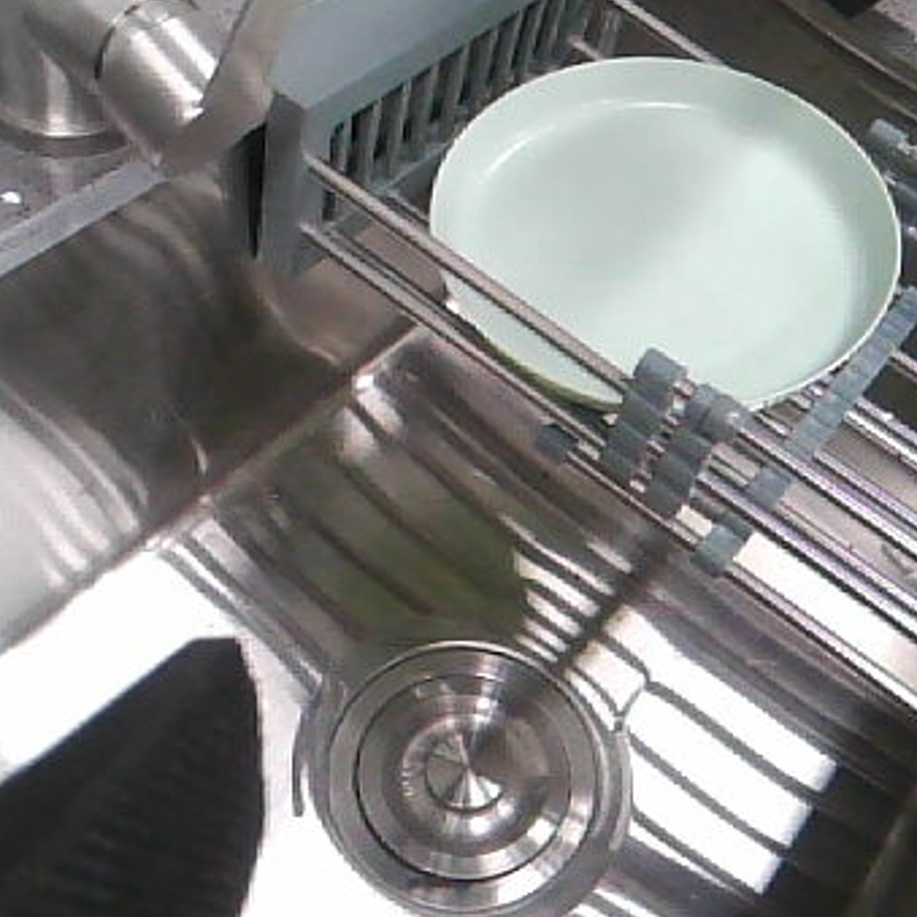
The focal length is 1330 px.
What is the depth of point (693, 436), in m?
0.439
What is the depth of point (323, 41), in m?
0.478
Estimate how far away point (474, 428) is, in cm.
62.8
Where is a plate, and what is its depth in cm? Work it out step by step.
Position in the image: (674, 206)
Opposite edges: (509, 92), (864, 340)
Size in the image = sqrt((864 - 509)**2 + (340 - 92)**2) = 433 px
Physical size ~ 18.0 cm
Distance from the camera = focal length * physical size / size in the image = 1330 * 18.0 / 433 = 55.3 cm
